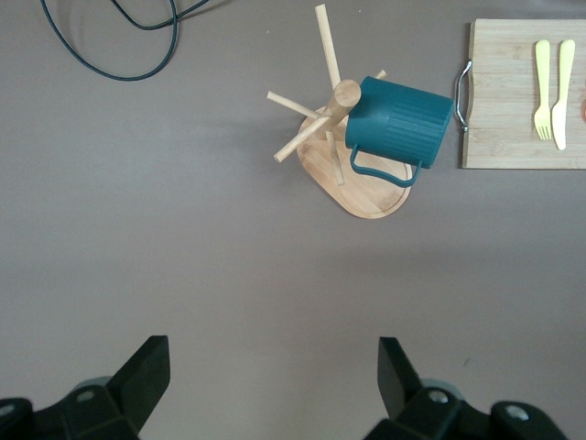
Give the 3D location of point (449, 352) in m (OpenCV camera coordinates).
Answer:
(0.284, 0.238, 0.655)

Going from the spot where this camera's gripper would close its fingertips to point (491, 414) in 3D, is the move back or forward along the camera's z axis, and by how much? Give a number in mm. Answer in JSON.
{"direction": "back", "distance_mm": 65}

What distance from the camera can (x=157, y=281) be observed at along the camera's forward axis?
2.070ft

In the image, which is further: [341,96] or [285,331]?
[285,331]

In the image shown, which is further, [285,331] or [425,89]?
[285,331]

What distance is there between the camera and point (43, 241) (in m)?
0.619

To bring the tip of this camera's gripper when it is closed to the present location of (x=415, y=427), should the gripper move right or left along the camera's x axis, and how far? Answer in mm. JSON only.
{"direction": "right", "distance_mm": 40}

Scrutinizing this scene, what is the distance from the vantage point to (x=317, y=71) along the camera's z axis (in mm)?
590

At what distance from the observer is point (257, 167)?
60.8cm

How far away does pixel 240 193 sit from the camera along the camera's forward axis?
2.013 feet

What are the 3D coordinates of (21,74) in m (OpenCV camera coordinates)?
(-0.455, -0.247, 0.584)

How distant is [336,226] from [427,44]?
1.115ft

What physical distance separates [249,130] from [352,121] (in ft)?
0.903

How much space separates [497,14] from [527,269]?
43.9 cm

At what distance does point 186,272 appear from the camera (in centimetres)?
62.9

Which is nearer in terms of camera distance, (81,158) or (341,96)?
(341,96)

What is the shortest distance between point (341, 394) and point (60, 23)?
2.639 ft

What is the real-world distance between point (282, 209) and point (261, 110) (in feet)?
0.560

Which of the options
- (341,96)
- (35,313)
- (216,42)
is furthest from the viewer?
(35,313)

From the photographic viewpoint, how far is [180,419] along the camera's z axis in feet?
2.185

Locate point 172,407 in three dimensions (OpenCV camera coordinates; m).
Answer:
(-0.232, 0.345, 0.663)

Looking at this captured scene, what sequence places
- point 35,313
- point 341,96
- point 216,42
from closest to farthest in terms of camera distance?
point 341,96 < point 216,42 < point 35,313

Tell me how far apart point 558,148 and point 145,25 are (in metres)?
0.720

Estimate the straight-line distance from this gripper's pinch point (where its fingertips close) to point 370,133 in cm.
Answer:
27.0

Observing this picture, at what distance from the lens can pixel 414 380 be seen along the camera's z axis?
0.116 meters

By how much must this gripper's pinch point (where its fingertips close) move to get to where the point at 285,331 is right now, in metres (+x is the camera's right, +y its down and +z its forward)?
(-0.009, 0.133, 0.482)

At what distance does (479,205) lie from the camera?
24.47 inches
